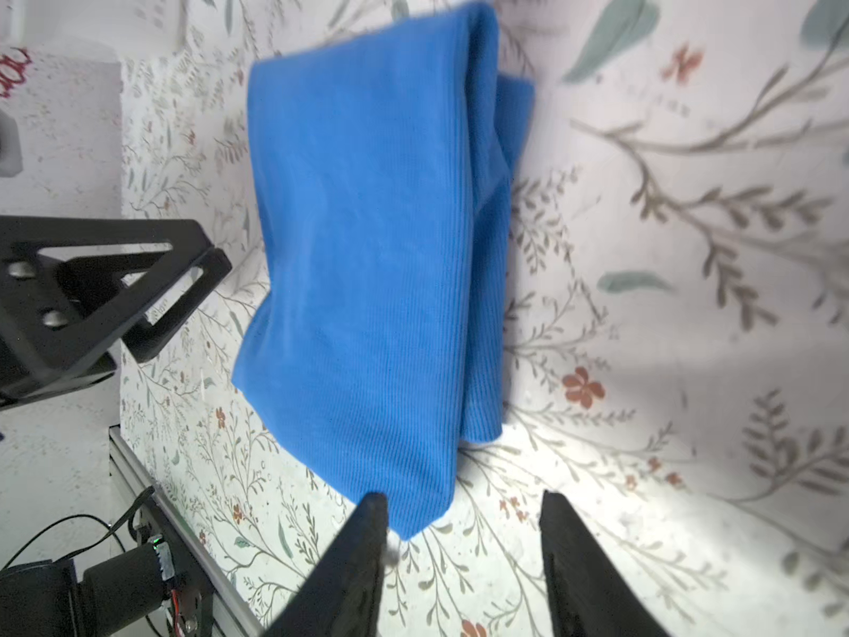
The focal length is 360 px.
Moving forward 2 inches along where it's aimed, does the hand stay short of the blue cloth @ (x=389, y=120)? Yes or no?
yes

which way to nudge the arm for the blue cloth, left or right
left

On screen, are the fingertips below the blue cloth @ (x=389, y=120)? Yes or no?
yes

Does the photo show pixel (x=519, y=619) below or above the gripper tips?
below

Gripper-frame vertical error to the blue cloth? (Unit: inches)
up: 3.4

